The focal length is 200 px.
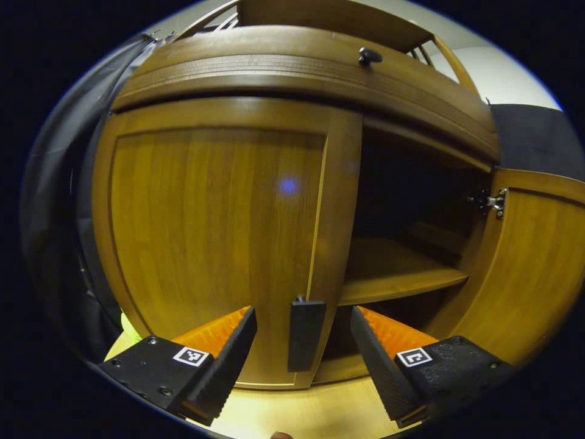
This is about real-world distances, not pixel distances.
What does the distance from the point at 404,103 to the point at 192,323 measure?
36.2 cm

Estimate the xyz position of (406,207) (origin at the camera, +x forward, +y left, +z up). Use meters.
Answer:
(0.369, -0.246, 0.030)

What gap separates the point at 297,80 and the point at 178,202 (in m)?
0.158

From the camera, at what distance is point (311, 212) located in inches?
6.62

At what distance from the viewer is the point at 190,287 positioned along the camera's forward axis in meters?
0.174

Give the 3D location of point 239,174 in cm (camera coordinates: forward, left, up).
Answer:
(15.4, 4.4, 4.3)

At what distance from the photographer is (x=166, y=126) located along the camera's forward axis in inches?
5.13

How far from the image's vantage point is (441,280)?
0.646 feet

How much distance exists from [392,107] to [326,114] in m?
0.066

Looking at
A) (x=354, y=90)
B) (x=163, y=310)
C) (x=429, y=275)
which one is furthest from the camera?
(x=429, y=275)

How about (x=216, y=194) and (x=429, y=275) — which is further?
(x=429, y=275)

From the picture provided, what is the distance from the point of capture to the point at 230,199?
0.159 meters

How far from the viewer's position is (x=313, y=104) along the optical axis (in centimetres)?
13.4

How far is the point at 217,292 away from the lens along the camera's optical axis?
178 mm

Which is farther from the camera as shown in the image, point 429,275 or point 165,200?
point 429,275

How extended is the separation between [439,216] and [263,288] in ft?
1.152

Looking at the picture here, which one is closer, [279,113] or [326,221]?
[279,113]

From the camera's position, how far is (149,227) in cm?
15.6

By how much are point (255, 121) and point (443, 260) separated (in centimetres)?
37.1

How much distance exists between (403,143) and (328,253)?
0.161 metres

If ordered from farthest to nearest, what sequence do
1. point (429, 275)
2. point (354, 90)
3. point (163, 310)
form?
point (429, 275)
point (163, 310)
point (354, 90)

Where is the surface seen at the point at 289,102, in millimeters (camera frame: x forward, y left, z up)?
(132, 4, 108)

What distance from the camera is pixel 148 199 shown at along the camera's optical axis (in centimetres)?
14.9
